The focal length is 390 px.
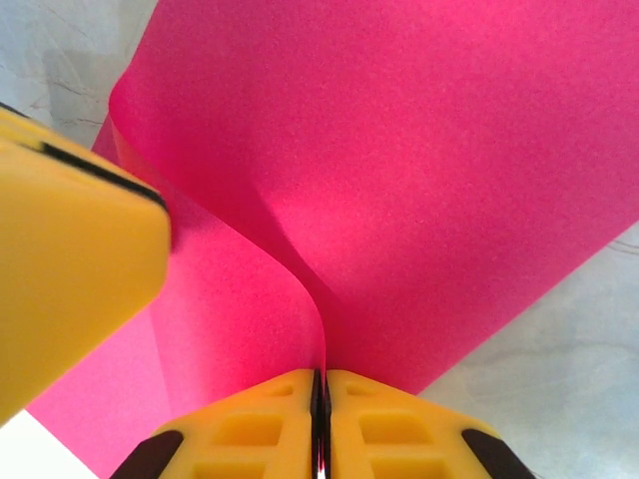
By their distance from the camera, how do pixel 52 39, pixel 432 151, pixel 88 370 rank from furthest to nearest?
pixel 88 370 > pixel 52 39 > pixel 432 151

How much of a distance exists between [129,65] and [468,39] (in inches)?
2.75

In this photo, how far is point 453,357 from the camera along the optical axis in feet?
0.261

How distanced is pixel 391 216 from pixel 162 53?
0.191 ft

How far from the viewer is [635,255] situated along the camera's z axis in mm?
67

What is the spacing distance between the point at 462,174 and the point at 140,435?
11.5 centimetres

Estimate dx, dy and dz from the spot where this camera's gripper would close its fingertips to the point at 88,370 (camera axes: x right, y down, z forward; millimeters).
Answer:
(-69, 4, 24)

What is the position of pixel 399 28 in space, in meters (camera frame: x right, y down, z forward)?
(0.015, -0.036, 0.067)

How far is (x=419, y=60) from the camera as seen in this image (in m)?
0.067

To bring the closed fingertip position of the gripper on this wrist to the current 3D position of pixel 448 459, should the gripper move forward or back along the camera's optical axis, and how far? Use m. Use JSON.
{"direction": "back", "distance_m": 0.038}

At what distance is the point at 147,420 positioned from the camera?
0.114 metres

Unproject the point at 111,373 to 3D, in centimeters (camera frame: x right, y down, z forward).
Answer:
(-5.9, 3.9, 11.4)

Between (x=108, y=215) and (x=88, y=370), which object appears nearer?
(x=108, y=215)

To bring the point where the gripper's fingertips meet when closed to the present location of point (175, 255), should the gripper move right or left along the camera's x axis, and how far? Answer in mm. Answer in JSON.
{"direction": "left", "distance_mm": 35}

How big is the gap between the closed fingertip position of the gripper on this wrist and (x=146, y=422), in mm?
58

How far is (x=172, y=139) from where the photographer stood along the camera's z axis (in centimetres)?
8.6

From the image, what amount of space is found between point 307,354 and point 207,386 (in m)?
0.031

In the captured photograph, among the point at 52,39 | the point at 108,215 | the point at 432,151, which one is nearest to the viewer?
the point at 108,215

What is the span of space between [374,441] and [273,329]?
1.28 inches

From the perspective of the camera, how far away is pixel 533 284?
2.81 inches

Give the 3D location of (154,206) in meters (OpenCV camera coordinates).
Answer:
(-0.025, -0.005, 0.061)

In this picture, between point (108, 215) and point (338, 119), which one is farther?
point (338, 119)

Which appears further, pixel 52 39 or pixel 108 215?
pixel 52 39

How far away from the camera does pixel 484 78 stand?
0.213 ft

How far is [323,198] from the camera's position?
0.079 metres

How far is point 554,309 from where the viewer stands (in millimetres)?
73

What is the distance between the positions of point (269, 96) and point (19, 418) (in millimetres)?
143
